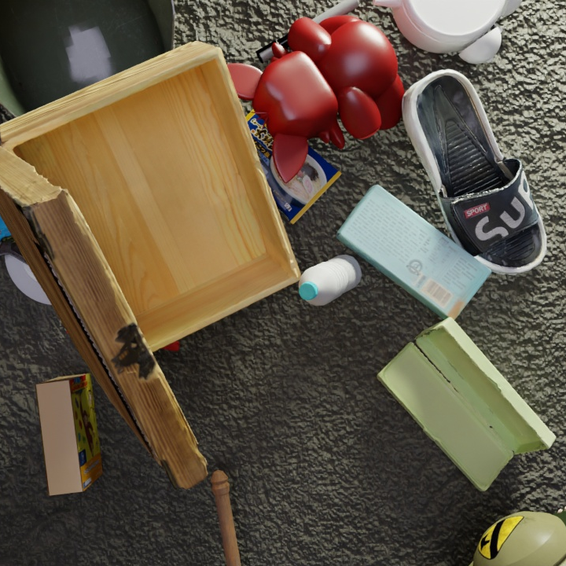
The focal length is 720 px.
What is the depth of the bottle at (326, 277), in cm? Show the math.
Opposite edges: (299, 294), (360, 267)
Physical span across the view ≈ 7.6 cm
Span in the image = √((360 - 299)² + (294 - 267)²) = 67 px
Depth = focal length · physical span / span in the image = 720 · 7.6 / 67 = 81.7 cm
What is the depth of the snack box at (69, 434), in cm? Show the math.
Opposite edges: (63, 376), (77, 492)
Physical span across the view ≈ 13.9 cm
Span in the image = √((77 - 63)² + (492 - 376)²) = 117 px
Depth = focal length · physical span / span in the image = 720 · 13.9 / 117 = 85.5 cm
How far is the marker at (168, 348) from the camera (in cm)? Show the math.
Opposite edges: (65, 333), (180, 347)
Physical span across the view ≈ 14.4 cm
Span in the image = √((180 - 65)² + (347 - 333)²) = 116 px
Depth = focal length · physical span / span in the image = 720 · 14.4 / 116 = 89.4 cm
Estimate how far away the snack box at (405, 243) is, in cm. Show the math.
Opposite edges: (354, 209), (472, 298)
Physical span across the view ≈ 17.7 cm
Span in the image = √((472 - 354)² + (298 - 209)²) = 148 px
Depth = focal length · physical span / span in the image = 720 · 17.7 / 148 = 86.1 cm
